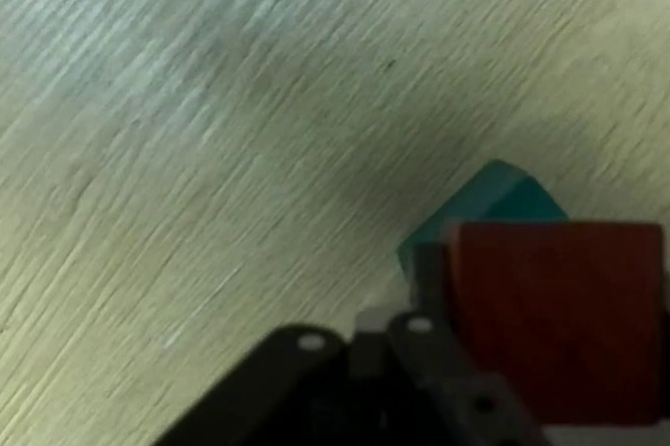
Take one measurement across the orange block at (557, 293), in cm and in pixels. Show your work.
Real size ≈ 3.8 cm
Opposite edges: (557, 223), (557, 424)
Size in pixels = 424 - 223 = 201 px
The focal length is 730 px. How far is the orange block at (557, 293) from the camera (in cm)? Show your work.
Distance from the camera = focal length * real size / size in pixels = 730 * 3.8 / 201 = 13.8 cm
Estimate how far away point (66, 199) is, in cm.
25.8
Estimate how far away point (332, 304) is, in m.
0.271
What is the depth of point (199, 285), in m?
0.267
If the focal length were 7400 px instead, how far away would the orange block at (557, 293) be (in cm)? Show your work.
Distance from the camera = focal length * real size / size in pixels = 7400 * 3.8 / 201 = 139.9 cm
